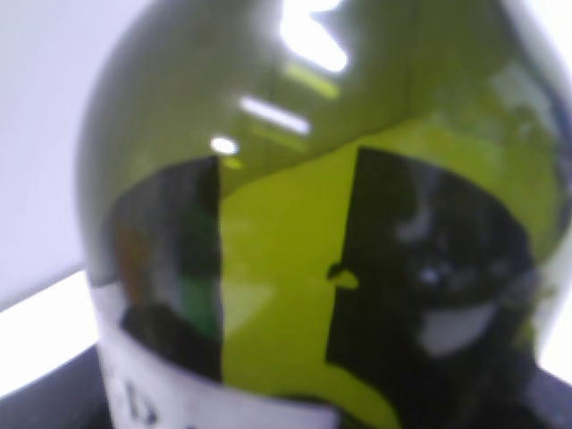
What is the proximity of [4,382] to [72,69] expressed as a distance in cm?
16.8

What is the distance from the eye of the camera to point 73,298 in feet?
0.834

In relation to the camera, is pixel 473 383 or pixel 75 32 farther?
pixel 75 32

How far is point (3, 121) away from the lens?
0.241 meters

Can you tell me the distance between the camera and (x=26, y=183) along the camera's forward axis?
262 mm

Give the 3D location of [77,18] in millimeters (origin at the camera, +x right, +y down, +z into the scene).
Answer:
(-118, -103, 248)

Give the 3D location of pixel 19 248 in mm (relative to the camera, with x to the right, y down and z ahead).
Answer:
(-164, 28, 269)

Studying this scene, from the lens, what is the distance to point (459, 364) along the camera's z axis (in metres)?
0.084

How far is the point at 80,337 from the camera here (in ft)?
0.749

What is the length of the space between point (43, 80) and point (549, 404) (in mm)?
268

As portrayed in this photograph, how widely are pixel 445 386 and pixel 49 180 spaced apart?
10.18 inches

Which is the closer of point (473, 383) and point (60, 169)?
point (473, 383)

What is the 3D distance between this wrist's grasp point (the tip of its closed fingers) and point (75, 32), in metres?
0.220

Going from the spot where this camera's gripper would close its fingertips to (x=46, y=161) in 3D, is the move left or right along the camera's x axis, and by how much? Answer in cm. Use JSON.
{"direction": "left", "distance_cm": 14.7}

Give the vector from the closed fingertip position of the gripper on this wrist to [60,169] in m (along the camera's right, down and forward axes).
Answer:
(-0.143, -0.053, 0.153)

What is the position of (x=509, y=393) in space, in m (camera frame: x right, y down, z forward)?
(0.036, 0.031, 0.071)

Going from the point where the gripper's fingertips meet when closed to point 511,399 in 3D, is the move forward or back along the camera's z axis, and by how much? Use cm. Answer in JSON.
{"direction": "back", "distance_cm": 5.1}

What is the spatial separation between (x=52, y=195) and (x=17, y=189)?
0.020 m

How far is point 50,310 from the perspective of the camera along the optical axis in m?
0.245

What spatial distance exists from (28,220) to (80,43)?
4.37 inches

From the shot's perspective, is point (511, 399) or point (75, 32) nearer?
point (511, 399)

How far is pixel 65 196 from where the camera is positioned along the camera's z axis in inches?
11.11

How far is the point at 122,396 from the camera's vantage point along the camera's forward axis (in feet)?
0.241

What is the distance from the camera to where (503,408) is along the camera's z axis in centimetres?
6.9

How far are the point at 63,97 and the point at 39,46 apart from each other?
0.030 metres
